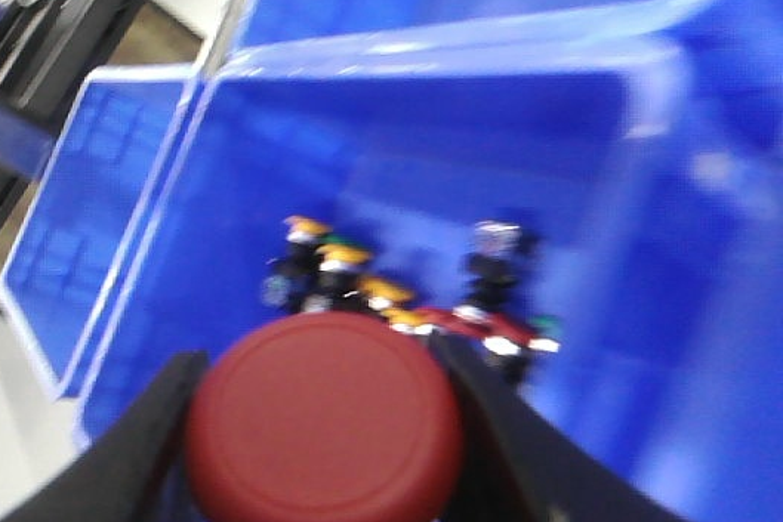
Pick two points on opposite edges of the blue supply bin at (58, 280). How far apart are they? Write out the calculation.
Actual size: about 33.2 cm
Edges: (31, 357), (139, 68)
Size in pixels = sqrt((139 - 31)^2 + (357 - 68)^2) = 309 px
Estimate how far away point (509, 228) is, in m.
0.460
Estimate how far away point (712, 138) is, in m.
0.269
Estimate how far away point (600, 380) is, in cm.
25.3
